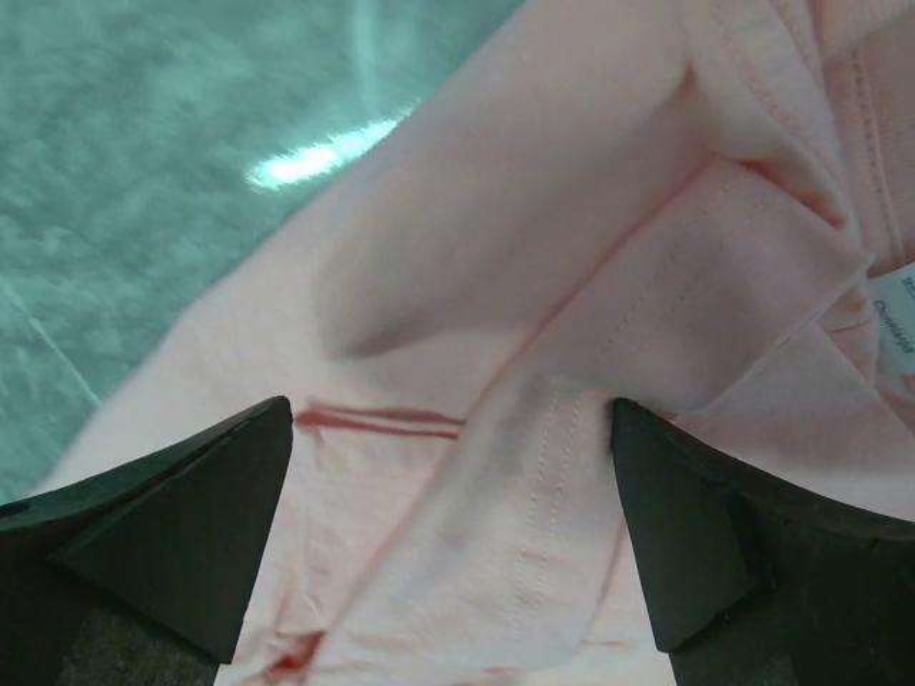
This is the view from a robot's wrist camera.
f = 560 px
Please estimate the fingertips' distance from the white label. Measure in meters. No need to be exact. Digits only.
0.11
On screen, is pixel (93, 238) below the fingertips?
no
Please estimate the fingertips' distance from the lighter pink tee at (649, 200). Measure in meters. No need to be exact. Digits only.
0.07
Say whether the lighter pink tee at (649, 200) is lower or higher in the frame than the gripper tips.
higher
